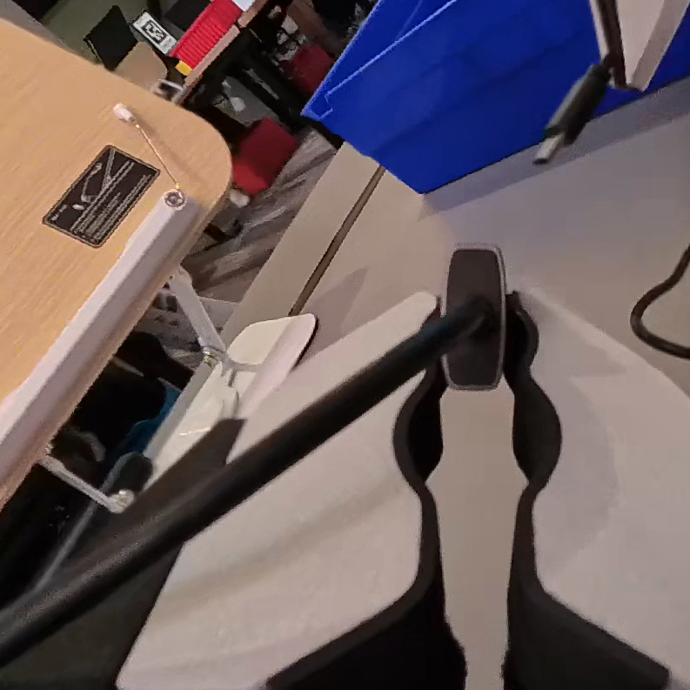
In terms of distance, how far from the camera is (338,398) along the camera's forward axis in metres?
0.087

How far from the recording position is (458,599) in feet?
0.840

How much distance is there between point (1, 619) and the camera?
70 millimetres

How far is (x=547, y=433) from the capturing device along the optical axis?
90 mm

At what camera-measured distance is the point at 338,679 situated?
67 mm

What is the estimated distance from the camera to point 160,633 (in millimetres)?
72

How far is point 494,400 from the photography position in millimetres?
309

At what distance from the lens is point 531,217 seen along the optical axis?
0.381 metres

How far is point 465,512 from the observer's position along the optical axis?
0.920 ft
